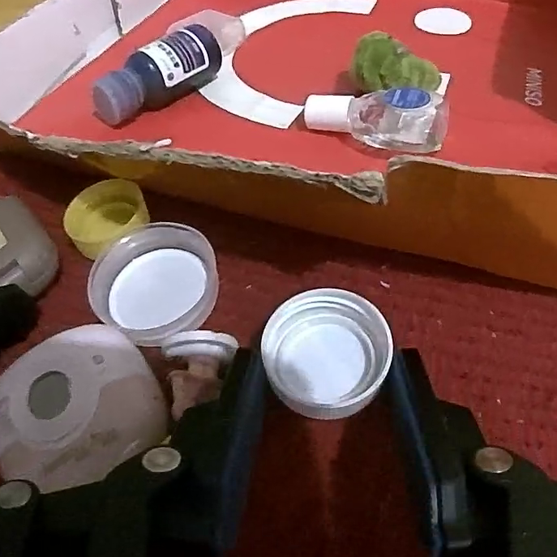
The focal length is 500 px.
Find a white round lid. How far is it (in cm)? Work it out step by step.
Location: (327, 365)
Edges: (280, 399), (374, 305)
Apparent size = √((374 − 280)² + (399 − 305)²) = 133 px
True size ≈ 3.3 cm
Distance = focal length × true size / apparent size = 500 × 3.3 / 133 = 12.4 cm
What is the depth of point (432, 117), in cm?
17.1
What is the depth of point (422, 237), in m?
0.14
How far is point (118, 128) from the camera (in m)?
0.20
